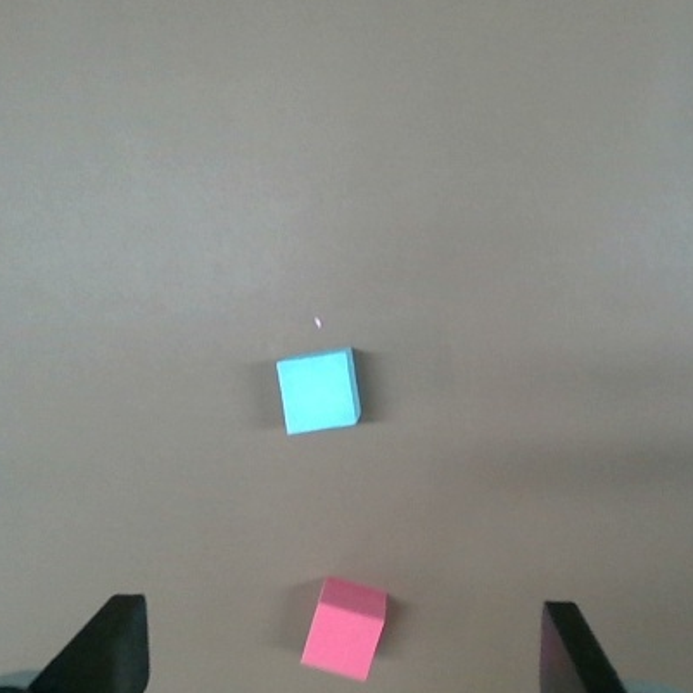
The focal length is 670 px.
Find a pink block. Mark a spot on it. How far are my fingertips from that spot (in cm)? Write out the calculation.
Where the fingertips would meet: at (345, 635), depth ~ 16.4 cm
Pink block: at (349, 617), depth ~ 59.3 cm
Ahead = object depth - fingertip depth = 59.3 - 16.4 = 42.9 cm
Right of the fingertips ~ -2.3 cm
Down from the fingertips ~ 14.7 cm
Straight-line distance = sqrt(ahead**2 + right**2 + down**2) = sqrt(42.9**2 + (-2.3)**2 + 14.7**2) = 45.4 cm
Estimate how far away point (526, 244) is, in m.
0.601
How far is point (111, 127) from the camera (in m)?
0.591
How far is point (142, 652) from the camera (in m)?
0.150
